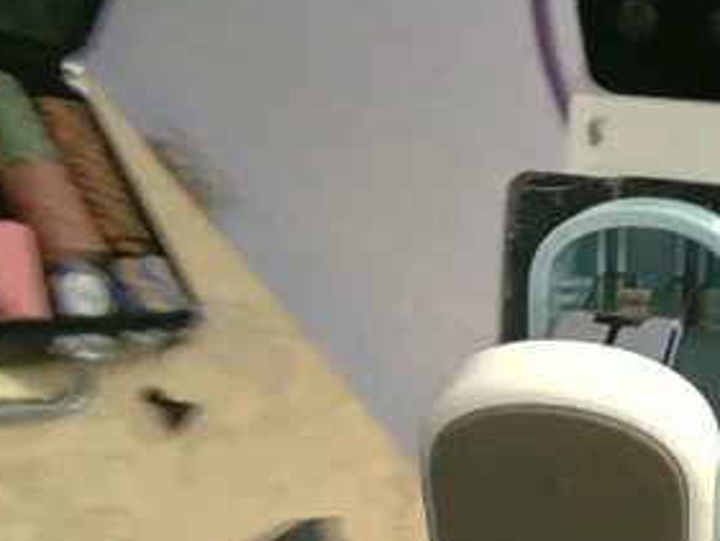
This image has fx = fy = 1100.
Query: Can you tell if point (252, 293) is more than 170 cm away from the camera?
Result: no
Query: Can you tell if point (536, 416) is more than 6.2 cm away from the camera?
Result: yes
Query: Can you tell if point (124, 362) is more than 120 cm away from the camera?
Result: no
Query: Can you tell if point (352, 532) is more than 40 cm away from the camera?
Result: yes
Query: Can you tell if point (485, 503) is more than 6 cm away from the camera?
Result: yes
